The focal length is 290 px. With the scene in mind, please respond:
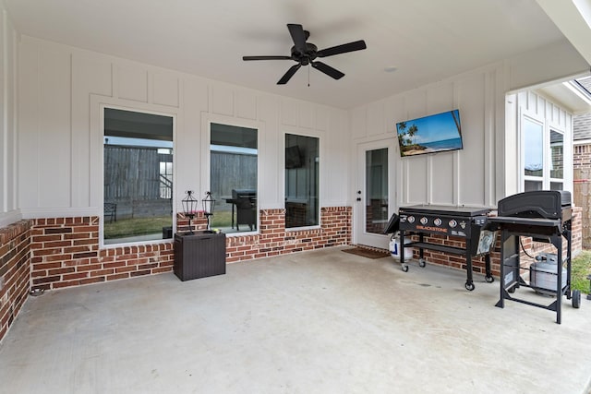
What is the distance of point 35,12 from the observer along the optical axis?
9.86 feet

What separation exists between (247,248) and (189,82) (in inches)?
115

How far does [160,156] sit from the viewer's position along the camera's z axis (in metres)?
4.39

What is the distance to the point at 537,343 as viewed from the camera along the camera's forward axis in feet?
7.73

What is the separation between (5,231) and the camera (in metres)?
2.52

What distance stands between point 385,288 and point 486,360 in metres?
1.59

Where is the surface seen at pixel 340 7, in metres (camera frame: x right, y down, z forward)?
(0.45, -1.90, 2.91)

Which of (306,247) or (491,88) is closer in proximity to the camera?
(491,88)

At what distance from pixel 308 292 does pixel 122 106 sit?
361 cm

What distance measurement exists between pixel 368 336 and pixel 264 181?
3.52 meters

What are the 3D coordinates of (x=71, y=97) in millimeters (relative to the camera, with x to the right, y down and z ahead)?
(-2891, -1288, 3736)

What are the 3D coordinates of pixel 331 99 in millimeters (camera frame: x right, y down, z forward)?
(728, -1953, 5773)

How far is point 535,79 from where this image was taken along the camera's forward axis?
12.3 ft

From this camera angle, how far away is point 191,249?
13.3 ft

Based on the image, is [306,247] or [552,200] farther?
[306,247]

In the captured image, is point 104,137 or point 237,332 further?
point 104,137

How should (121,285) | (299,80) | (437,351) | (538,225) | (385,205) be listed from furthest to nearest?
(385,205) → (299,80) → (121,285) → (538,225) → (437,351)

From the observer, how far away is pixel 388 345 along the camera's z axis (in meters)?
2.33

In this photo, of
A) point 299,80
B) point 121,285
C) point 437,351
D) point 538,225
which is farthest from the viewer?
point 299,80

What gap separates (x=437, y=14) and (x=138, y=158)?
417 cm

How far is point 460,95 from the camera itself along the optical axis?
15.0 ft

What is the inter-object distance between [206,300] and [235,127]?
3001 millimetres

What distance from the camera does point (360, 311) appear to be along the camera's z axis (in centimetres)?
298
